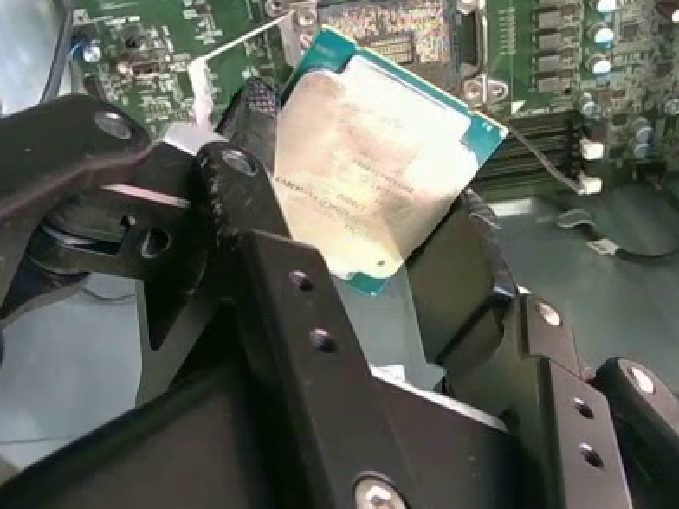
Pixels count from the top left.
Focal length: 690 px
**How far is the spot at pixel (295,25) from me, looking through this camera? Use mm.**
Roughly 291 millimetres.

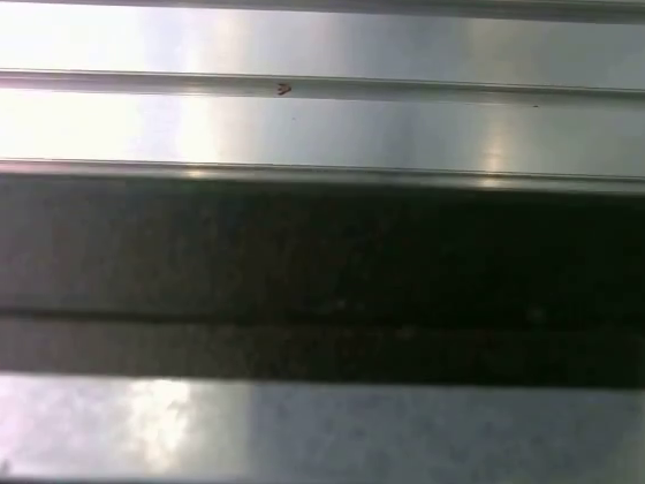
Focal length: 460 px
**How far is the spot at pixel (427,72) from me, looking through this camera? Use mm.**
Roughly 204 millimetres.

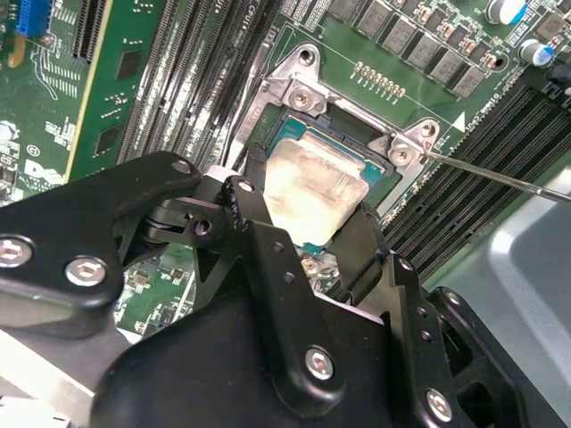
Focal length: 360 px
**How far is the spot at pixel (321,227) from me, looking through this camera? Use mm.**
Roughly 153 millimetres.

